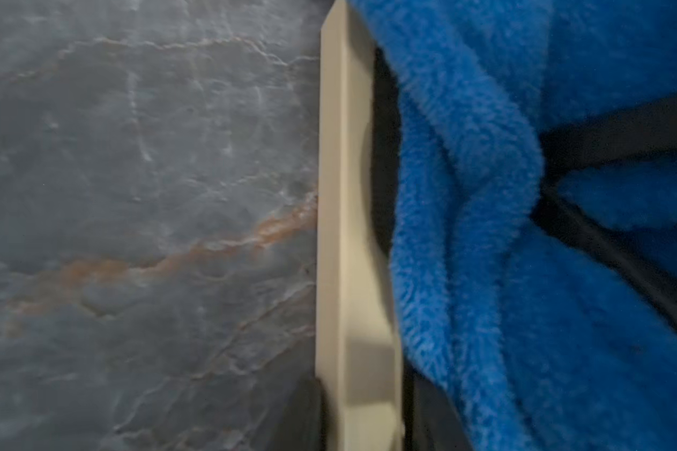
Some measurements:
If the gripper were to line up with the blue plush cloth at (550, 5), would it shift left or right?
right

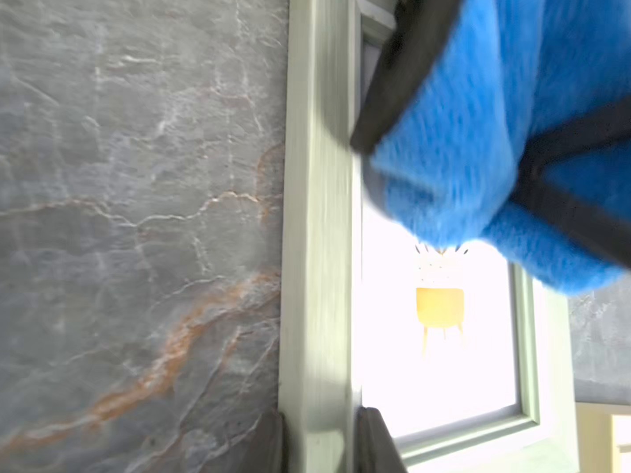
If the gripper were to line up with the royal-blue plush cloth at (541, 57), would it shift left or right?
right

